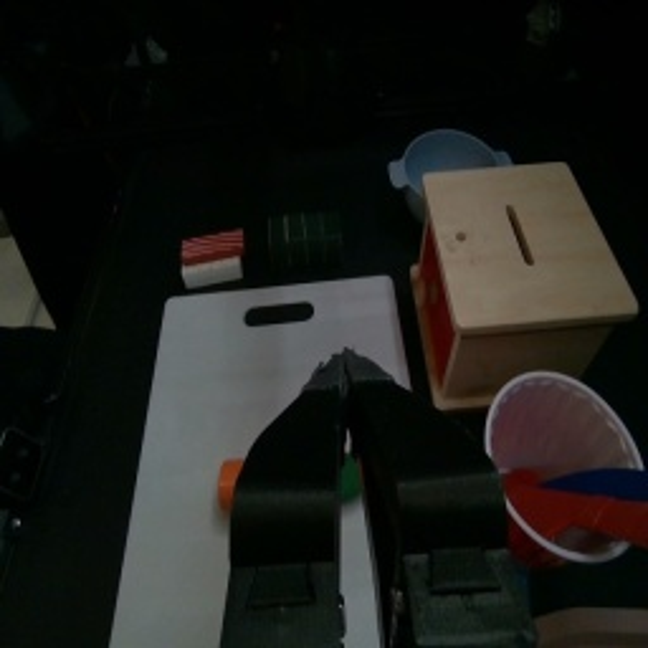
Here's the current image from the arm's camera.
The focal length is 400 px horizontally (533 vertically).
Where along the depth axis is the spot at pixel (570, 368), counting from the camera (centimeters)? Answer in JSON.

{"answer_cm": 38}

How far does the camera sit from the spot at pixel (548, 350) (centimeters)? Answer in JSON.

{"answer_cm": 36}

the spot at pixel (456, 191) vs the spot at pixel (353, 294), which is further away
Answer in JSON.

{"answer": "spot at pixel (353, 294)"}

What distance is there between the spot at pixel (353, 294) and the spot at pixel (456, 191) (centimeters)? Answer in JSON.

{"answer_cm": 14}

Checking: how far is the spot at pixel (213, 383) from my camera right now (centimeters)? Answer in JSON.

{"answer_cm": 42}

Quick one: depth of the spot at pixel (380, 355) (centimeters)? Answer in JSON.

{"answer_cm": 43}

